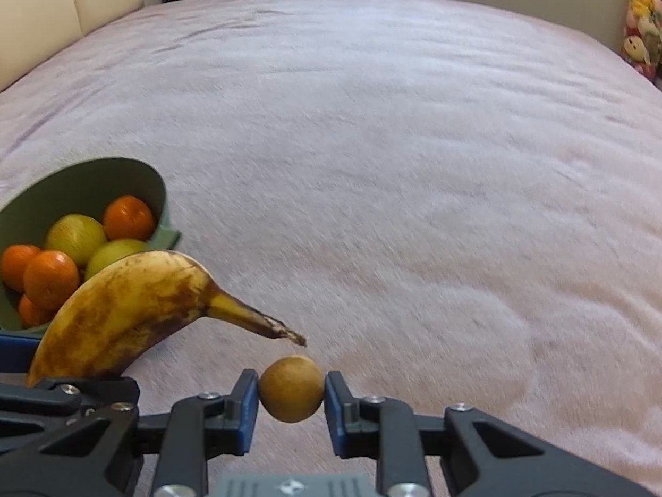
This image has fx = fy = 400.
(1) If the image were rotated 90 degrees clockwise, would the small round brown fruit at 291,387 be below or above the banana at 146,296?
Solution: below
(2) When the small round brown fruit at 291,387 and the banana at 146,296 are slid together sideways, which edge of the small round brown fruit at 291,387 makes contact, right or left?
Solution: left
